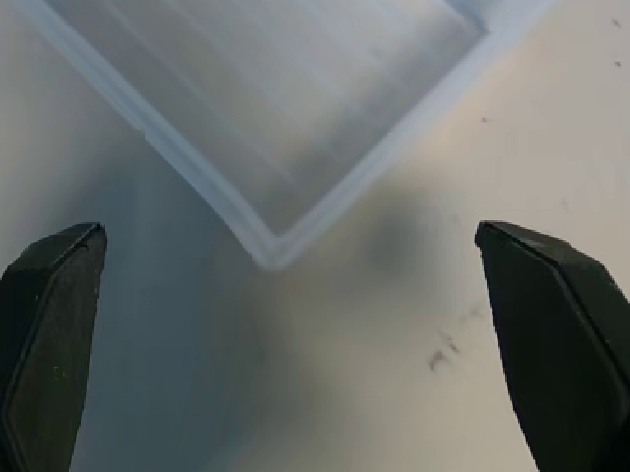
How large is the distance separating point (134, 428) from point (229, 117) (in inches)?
3.49

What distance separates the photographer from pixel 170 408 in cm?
16.5

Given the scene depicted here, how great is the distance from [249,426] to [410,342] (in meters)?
0.046

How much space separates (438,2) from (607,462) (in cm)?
14.7

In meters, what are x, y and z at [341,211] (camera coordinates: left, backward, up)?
(-0.007, -0.180, 0.007)

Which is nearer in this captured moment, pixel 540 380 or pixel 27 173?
pixel 540 380

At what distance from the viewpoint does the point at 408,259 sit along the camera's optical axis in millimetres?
178

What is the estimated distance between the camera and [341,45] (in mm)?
192

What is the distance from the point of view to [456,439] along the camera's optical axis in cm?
16.7

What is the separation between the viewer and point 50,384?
0.093m

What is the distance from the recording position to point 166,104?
185 mm

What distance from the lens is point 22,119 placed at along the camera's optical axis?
18.2cm

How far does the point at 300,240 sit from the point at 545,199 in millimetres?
68

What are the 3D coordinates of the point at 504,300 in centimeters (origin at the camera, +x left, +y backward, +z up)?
(-3.4, -12.2, -1.1)

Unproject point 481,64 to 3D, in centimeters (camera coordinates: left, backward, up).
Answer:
(-4.8, -19.3, 5.0)

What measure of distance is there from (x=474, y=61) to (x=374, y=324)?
82 millimetres

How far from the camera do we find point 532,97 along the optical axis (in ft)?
0.627

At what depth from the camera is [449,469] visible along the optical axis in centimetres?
16.6

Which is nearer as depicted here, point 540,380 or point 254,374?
point 540,380

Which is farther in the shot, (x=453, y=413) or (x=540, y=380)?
(x=453, y=413)

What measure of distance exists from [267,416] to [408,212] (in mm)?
66
